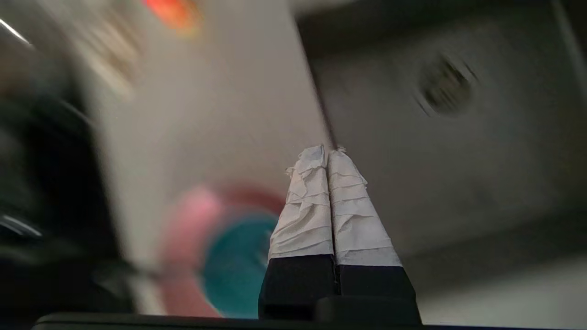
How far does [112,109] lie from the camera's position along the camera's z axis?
38.7 centimetres

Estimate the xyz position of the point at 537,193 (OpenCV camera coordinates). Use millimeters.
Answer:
(419, 40, 507)

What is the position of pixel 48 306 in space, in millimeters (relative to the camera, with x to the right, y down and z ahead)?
(-305, 170, 368)

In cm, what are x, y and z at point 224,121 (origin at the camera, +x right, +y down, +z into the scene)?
(-8.8, -6.1, 37.6)

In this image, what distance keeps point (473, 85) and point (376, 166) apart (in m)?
0.23

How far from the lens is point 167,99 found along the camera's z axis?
38.3 cm

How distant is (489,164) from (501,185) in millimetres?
42

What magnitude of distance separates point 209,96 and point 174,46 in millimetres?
83

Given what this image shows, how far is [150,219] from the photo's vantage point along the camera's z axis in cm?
37.1

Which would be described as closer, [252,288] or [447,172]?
[252,288]

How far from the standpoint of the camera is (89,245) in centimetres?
37.2

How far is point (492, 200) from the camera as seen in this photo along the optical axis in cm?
51.8

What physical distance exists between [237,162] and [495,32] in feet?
1.77

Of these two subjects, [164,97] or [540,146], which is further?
[540,146]

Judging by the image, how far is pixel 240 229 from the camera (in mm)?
329

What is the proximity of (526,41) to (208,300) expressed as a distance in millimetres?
676

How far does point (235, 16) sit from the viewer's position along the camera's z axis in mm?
387

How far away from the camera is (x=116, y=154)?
15.02 inches

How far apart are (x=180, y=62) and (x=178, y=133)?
0.306ft

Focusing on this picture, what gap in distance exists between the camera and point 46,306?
368mm
